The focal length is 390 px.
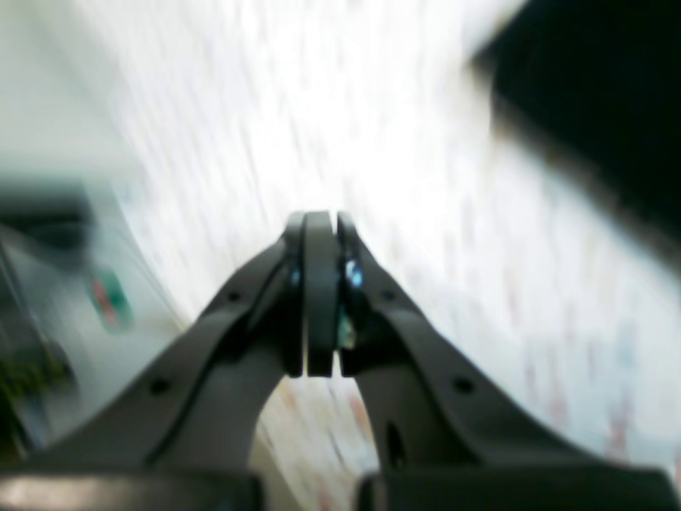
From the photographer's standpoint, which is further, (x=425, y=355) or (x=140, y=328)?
(x=140, y=328)

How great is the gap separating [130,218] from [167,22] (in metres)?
0.212

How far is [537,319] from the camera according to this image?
219mm

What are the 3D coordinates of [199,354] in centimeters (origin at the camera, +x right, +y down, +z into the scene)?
(-2.5, 1.8, 6.7)

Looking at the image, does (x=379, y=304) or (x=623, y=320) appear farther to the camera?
(x=623, y=320)

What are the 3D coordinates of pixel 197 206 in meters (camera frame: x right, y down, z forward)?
(-0.138, -0.047, 0.363)

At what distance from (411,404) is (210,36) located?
0.353m

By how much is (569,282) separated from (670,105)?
89mm

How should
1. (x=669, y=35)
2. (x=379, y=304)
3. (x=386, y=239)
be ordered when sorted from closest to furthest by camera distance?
(x=379, y=304)
(x=669, y=35)
(x=386, y=239)

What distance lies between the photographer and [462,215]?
232 mm

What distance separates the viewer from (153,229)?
0.412 meters

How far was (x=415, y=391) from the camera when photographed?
0.068m

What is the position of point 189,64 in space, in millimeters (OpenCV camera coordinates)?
(-138, -173, 343)

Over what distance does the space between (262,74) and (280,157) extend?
66 millimetres

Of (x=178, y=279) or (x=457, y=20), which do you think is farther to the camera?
(x=178, y=279)

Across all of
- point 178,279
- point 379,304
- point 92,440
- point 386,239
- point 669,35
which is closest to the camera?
point 92,440

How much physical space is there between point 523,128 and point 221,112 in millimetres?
238

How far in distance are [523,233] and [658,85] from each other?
85 mm

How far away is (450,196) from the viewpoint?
23.4cm

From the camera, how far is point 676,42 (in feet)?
0.565

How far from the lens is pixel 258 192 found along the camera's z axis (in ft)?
1.032

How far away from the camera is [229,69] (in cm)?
31.5

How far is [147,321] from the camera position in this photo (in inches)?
17.29
